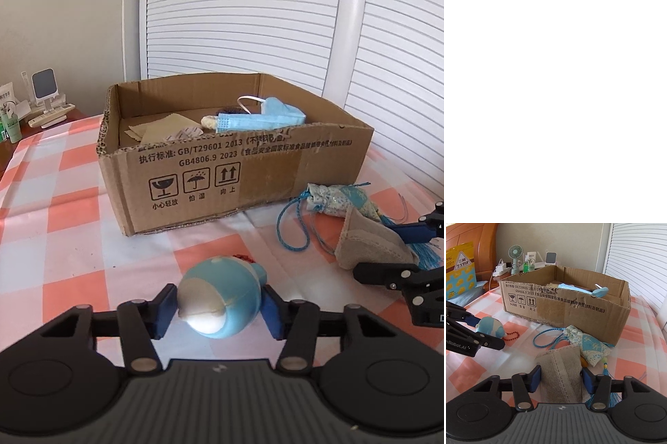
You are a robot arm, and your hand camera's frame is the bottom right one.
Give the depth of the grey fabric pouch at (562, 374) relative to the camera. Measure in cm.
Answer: The grey fabric pouch at (562, 374) has a depth from the camera of 12 cm.
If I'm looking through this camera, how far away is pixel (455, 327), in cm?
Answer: Pixel (455, 327) sits 11 cm from the camera.
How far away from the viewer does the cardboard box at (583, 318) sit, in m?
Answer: The cardboard box at (583, 318) is at a depth of 0.19 m.
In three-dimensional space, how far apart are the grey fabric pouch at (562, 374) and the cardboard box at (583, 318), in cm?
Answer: The real-world distance between the grey fabric pouch at (562, 374) and the cardboard box at (583, 318) is approximately 10 cm.
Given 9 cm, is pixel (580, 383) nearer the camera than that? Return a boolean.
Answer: false
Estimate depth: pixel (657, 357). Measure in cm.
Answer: Looking through the camera, pixel (657, 357) is about 18 cm away.
